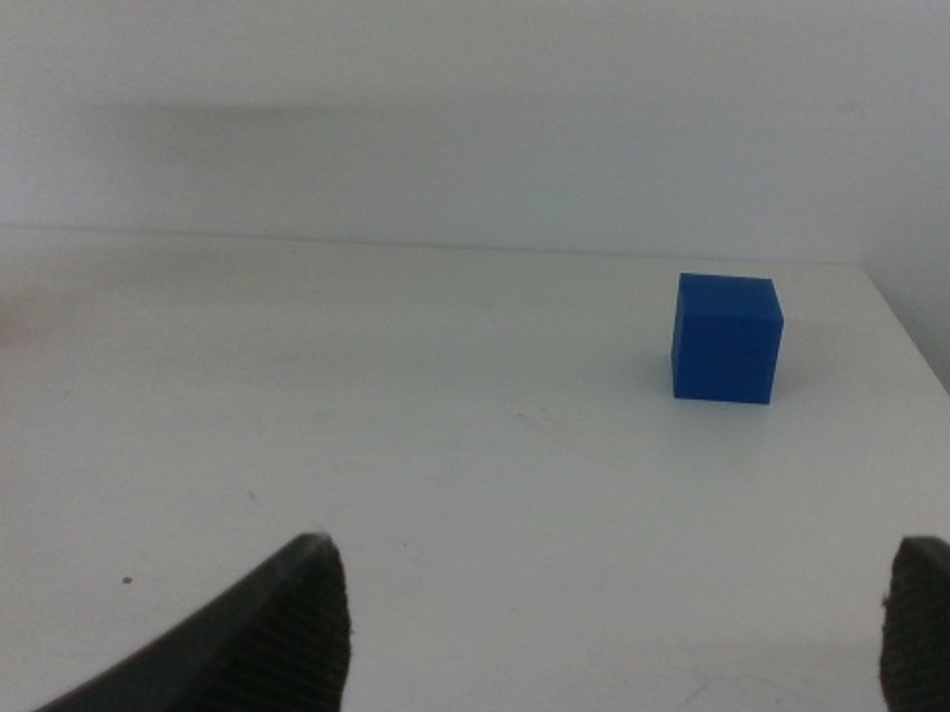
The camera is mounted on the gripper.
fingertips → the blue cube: 13 inches
